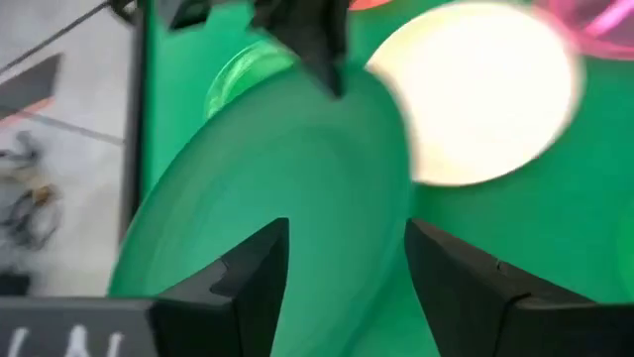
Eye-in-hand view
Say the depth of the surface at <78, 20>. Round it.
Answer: around 244 cm
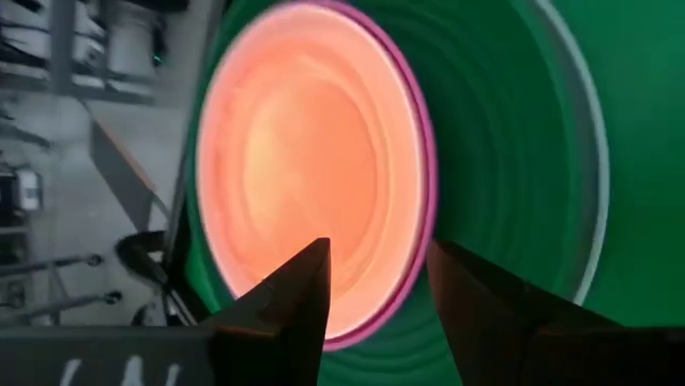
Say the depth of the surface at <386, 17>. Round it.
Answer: around 19 cm
